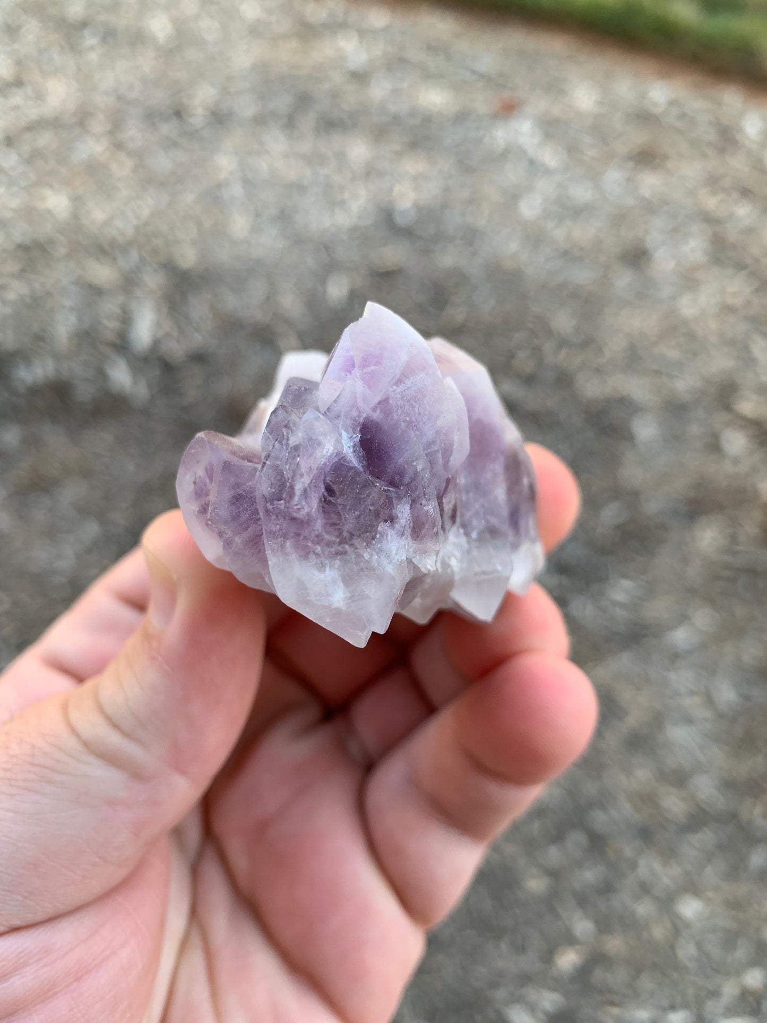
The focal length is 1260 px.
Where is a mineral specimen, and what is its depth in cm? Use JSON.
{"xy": [370, 484], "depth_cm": 18.3}
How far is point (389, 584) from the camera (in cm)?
18.4
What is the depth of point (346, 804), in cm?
27.2
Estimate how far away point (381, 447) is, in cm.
18.7
